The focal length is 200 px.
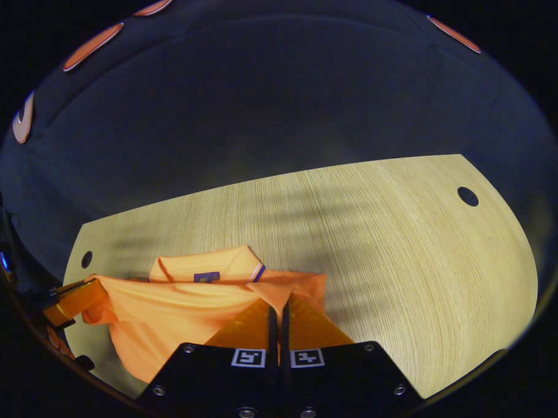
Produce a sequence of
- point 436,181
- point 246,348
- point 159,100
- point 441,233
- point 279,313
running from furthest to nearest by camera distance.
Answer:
point 436,181, point 441,233, point 159,100, point 279,313, point 246,348

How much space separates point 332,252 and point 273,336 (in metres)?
0.159

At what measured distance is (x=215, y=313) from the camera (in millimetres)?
178

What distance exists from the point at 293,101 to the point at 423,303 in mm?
318

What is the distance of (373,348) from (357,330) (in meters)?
0.124

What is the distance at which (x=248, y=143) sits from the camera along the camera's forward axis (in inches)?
10.59

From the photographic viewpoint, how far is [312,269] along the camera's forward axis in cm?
21.6

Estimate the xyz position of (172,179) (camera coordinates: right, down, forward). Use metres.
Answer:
(-0.189, -0.061, 0.307)

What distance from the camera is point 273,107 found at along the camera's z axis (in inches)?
8.64

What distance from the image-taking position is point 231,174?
32.4cm

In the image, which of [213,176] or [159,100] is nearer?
[159,100]

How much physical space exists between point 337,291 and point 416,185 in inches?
9.73

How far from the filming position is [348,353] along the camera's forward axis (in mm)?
59

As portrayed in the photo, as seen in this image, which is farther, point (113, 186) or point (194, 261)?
point (113, 186)

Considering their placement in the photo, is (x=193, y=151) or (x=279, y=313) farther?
(x=193, y=151)

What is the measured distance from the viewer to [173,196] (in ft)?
1.135

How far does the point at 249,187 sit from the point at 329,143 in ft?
0.517

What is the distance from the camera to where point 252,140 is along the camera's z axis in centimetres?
26.5

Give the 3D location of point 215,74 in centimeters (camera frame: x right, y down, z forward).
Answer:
(-7.1, -17.5, 16.4)

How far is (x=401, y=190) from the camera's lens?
0.276m

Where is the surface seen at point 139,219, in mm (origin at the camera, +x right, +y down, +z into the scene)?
(-286, 23, 328)

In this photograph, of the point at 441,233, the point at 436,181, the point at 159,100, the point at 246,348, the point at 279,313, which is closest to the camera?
the point at 246,348

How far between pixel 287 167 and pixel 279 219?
0.111m
